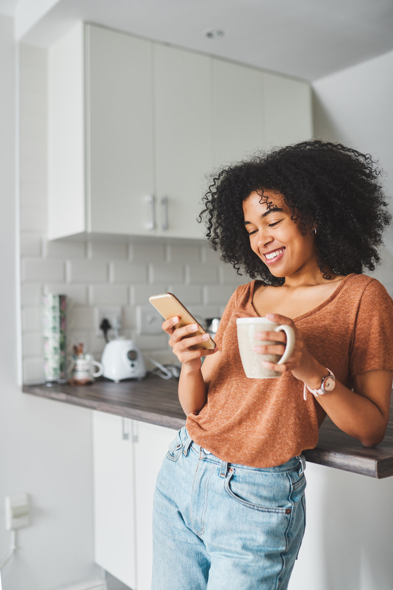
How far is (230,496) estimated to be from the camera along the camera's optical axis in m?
0.91

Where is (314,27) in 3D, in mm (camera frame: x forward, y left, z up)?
(2014, -442, 1000)

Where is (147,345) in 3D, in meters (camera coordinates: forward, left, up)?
(2.45, 0.22, -0.23)

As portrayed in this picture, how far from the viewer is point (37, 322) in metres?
2.15

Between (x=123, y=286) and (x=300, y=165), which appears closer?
(x=300, y=165)

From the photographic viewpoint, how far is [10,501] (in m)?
2.05

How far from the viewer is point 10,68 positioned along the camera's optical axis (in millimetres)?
2148

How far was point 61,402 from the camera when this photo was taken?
2029mm

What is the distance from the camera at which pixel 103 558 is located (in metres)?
2.17

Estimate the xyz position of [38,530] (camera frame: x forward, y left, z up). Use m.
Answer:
(2.11, 0.62, -0.92)

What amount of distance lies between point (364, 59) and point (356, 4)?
1.59 ft

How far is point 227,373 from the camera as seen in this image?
1.04 metres

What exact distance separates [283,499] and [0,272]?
1557 mm

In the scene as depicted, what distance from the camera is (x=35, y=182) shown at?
2.17 meters

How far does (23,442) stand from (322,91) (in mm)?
2038

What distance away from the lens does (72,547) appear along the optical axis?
7.16 feet

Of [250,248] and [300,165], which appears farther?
[250,248]

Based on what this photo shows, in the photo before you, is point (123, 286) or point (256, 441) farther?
point (123, 286)

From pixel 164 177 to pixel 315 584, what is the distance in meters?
1.49

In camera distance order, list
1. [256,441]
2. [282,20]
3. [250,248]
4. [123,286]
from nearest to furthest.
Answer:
[256,441] < [250,248] < [282,20] < [123,286]

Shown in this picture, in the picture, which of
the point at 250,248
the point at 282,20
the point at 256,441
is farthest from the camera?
the point at 282,20

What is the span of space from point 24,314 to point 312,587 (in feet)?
4.62

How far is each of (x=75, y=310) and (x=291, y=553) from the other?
1523mm
